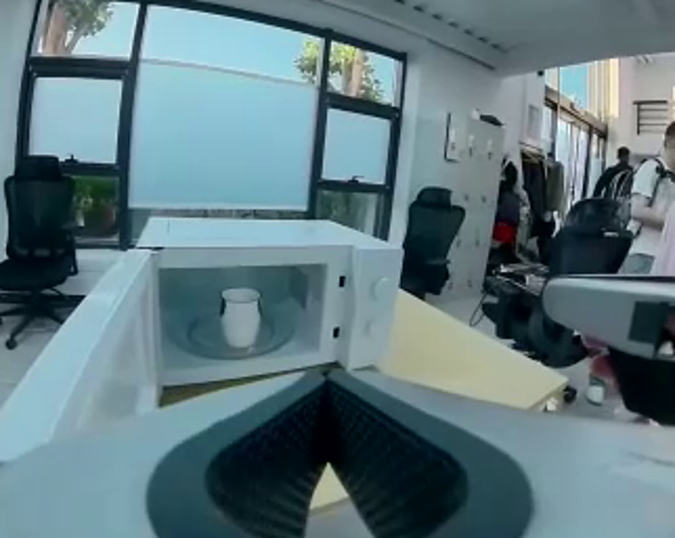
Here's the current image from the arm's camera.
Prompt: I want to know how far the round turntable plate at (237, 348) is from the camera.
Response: 56 centimeters

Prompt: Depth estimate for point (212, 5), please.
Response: 204 centimeters

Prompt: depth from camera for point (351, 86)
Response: 279 centimeters

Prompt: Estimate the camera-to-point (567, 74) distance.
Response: 379 centimeters

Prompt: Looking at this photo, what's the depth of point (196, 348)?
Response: 54 centimeters

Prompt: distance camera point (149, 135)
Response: 220 centimeters

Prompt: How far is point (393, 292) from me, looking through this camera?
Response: 60 centimeters

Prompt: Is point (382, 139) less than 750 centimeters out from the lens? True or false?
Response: true

